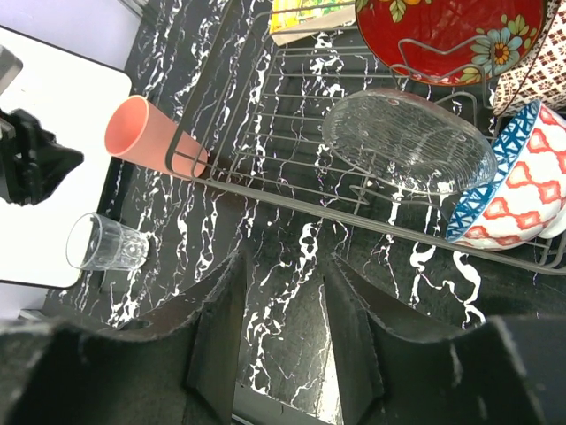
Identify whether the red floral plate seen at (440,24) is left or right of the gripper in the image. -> The answer is right.
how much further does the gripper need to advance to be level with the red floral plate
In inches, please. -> It's 10.2 in.
